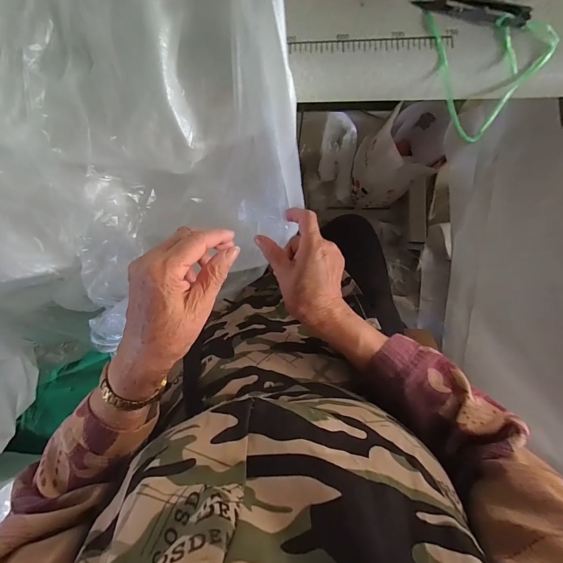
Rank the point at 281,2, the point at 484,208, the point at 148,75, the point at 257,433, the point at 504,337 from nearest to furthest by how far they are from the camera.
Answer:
the point at 257,433, the point at 281,2, the point at 148,75, the point at 504,337, the point at 484,208

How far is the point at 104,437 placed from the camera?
0.270 m

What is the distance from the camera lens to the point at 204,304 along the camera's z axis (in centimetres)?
25.9

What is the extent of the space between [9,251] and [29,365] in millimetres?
319

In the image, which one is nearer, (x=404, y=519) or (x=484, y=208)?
(x=404, y=519)

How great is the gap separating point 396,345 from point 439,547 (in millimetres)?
205

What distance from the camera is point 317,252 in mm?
338

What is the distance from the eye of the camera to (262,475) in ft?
0.690

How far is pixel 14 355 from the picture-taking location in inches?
22.52

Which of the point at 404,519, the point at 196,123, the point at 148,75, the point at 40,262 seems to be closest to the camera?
the point at 404,519

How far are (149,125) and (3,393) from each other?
57.0 centimetres

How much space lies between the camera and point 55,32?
12.25 inches

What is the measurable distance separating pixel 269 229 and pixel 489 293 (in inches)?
15.82

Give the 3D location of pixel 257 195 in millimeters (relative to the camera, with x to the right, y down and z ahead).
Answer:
(-31, -104, 391)

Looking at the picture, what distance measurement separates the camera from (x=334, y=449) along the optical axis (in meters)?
0.215

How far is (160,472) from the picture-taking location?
0.212m

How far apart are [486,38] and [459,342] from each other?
16.55 inches

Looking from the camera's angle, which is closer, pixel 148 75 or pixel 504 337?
pixel 148 75

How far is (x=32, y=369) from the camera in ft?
1.927

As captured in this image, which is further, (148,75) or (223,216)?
(223,216)

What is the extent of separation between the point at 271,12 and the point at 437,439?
0.403 m

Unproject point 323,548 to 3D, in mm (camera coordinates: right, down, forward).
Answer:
(20, 136, 170)

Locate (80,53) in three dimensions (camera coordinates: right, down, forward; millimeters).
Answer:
(-203, -229, 313)
